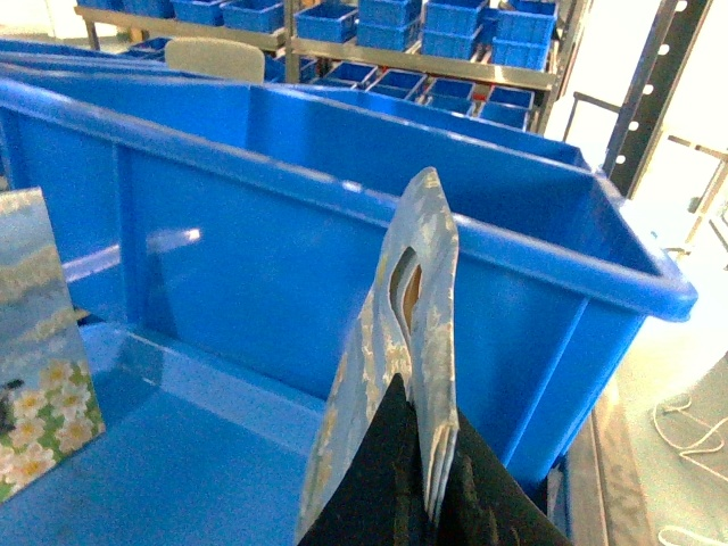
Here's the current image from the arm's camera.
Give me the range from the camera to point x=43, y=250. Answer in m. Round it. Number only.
0.24
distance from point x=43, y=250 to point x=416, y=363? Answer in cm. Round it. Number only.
24
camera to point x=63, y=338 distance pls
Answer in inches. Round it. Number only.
10
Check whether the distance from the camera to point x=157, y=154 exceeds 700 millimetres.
No
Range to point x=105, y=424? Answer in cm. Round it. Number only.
29
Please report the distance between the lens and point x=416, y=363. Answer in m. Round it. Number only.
0.09
